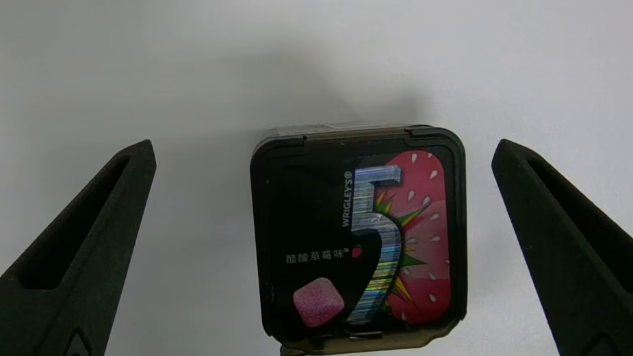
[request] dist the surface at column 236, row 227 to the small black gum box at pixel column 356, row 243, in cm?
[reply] 8.8 centimeters
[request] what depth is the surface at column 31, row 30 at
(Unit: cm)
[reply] 15.0 centimeters
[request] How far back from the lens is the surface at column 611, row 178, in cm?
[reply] 18.0 centimeters
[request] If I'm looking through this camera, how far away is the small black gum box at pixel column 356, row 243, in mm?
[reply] 87 millimeters
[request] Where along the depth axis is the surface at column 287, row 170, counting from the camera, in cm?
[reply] 8.3 centimeters
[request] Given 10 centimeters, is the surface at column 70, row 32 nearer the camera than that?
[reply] no
